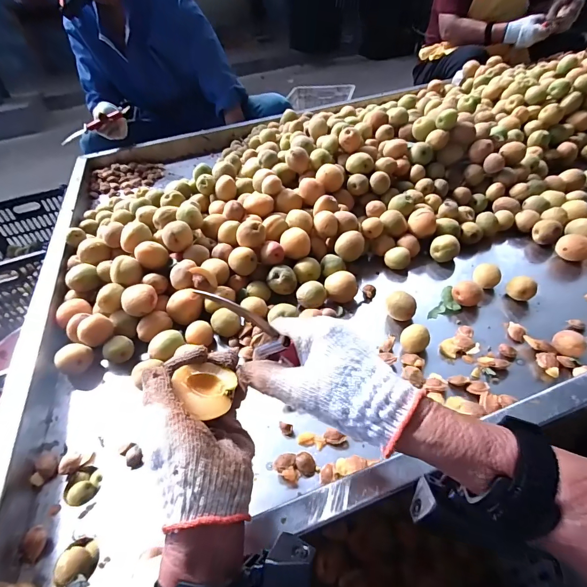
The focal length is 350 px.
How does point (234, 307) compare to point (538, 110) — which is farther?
point (538, 110)

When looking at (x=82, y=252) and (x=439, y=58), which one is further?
(x=439, y=58)

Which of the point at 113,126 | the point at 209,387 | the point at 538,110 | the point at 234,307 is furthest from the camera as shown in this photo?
the point at 113,126

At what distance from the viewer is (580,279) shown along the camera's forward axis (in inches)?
19.74

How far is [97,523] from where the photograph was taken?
0.335 m

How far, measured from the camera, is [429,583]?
20.78 inches

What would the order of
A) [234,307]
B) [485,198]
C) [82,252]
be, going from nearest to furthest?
[234,307]
[82,252]
[485,198]

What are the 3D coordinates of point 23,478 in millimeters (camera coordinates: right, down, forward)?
(-272, 186, 349)

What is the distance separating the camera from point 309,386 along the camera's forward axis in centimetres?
23.2

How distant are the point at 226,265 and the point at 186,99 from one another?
98.7cm

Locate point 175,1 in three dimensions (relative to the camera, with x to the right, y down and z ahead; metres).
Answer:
(-0.316, -0.780, 0.925)

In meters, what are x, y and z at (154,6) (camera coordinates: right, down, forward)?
(-0.372, -0.768, 0.925)

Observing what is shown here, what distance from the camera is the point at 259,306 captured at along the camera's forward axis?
0.482 metres

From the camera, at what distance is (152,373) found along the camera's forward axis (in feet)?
0.876

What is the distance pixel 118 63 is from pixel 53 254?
0.751 metres

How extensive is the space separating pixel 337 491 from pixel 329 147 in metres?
0.585

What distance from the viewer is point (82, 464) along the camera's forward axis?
0.371 m

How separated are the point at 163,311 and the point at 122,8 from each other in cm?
94.3

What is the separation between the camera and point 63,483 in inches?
14.28

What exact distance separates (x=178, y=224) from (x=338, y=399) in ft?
1.285

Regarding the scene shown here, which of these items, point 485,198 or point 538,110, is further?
point 538,110

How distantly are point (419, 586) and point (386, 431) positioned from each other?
49.7cm

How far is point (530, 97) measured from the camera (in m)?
0.762
